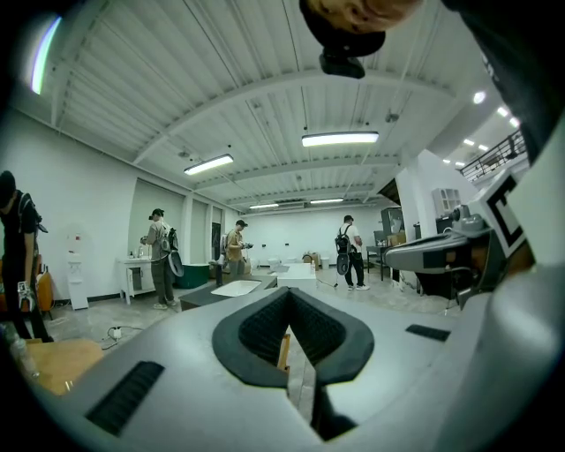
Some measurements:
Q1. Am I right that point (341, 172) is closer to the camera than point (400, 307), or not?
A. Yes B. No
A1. B. No

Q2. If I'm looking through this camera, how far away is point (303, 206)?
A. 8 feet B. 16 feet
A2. B. 16 feet

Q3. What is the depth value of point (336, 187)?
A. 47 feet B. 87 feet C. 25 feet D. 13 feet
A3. D. 13 feet

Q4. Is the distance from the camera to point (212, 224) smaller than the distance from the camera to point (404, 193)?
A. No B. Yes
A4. A. No

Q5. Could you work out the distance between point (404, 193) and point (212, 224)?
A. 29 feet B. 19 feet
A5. B. 19 feet

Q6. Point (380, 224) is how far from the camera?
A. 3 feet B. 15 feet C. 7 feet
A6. B. 15 feet

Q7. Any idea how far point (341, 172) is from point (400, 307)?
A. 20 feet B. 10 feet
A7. B. 10 feet

